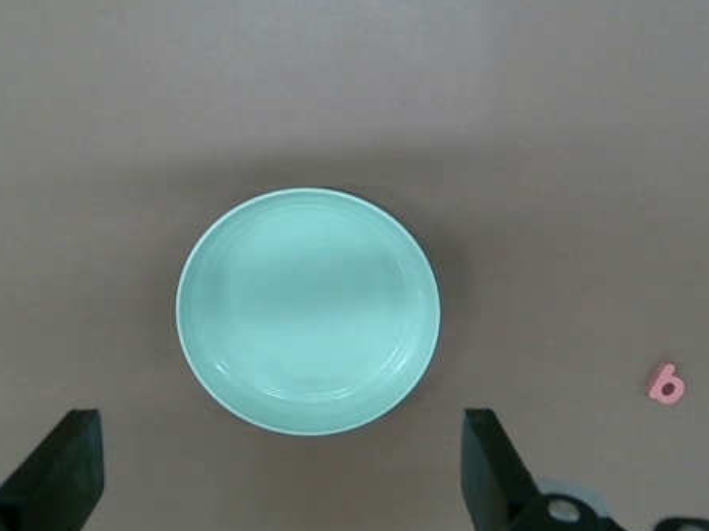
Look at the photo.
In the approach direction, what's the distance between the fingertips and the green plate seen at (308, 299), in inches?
12.2 in

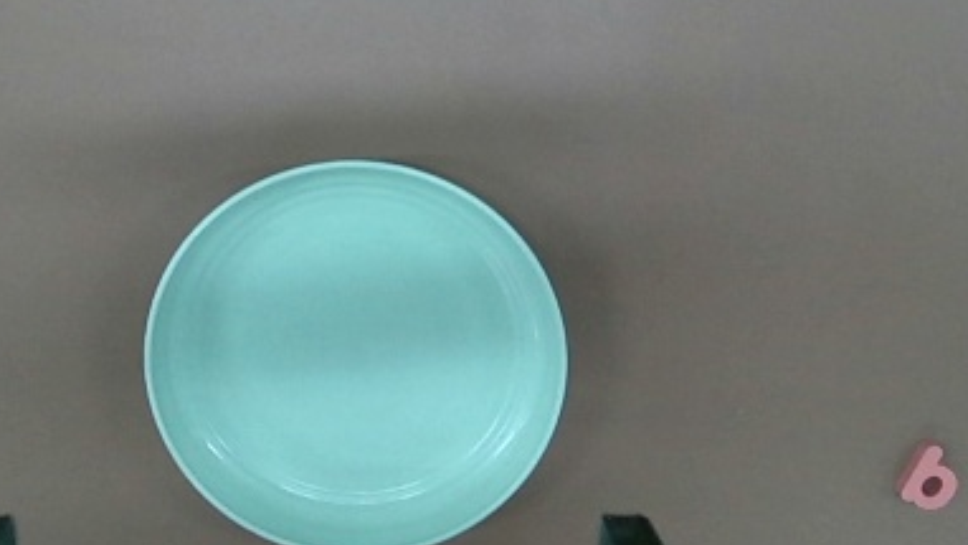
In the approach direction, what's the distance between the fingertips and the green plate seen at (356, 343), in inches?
12.3 in

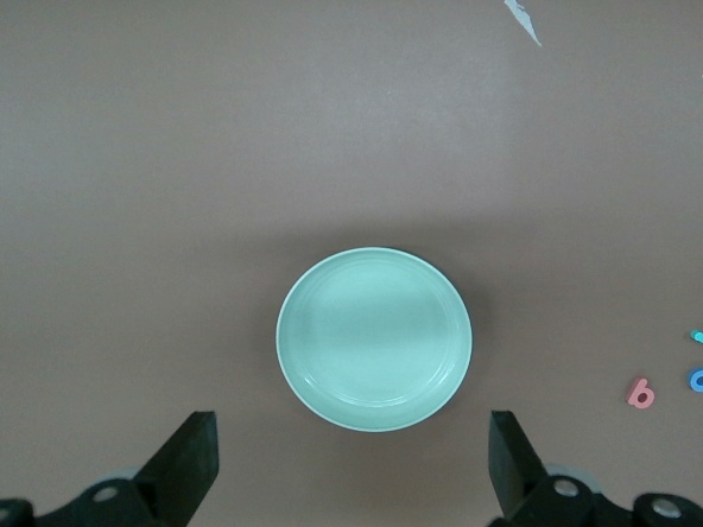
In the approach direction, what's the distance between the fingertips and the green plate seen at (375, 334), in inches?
12.5 in

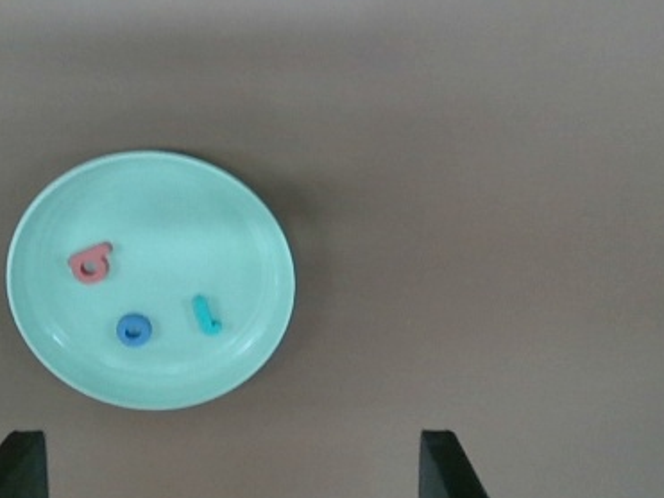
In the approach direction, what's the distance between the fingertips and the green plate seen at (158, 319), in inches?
13.6 in

